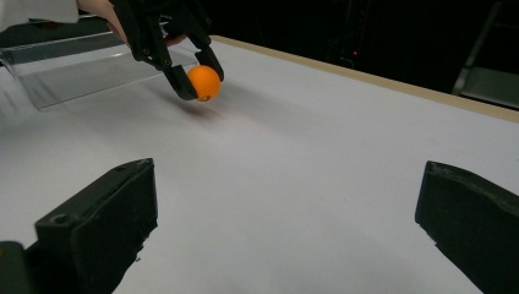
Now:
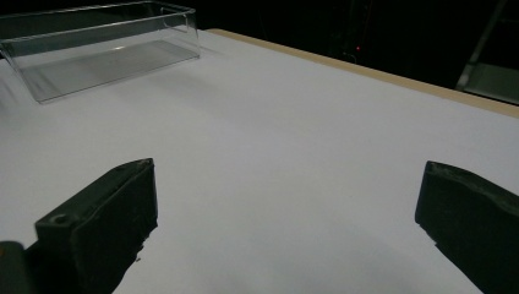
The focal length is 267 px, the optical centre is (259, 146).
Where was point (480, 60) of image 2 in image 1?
[476, 64]
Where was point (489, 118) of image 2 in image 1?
[483, 120]
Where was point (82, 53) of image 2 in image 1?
[81, 60]
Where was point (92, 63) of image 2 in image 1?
[91, 70]
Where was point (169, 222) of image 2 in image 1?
[168, 224]
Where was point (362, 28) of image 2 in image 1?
[359, 34]
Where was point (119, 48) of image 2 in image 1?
[117, 55]
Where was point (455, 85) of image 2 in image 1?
[452, 89]
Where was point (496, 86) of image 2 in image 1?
[492, 89]
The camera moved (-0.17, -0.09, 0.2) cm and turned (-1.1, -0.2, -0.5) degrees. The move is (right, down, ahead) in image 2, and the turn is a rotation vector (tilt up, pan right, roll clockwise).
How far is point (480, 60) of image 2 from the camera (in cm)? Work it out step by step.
In image 1: (476, 64)
Lens distortion: small
With the camera's turn undone = (476, 64) rotated by (1.1, 0.2, 0.5) degrees = (480, 60)
Parallax in x = 480 − 480 = 0 px, too small to triangulate
Estimated depth ≈ 131.1 cm
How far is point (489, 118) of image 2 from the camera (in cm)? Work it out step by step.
In image 1: (483, 120)
Lens distortion: small
With the camera's turn undone = (483, 120) rotated by (1.1, 0.2, 0.5) degrees = (485, 117)
Parallax in x = 485 − 489 = -4 px, too small to triangulate
Estimated depth ≈ 31.1 cm
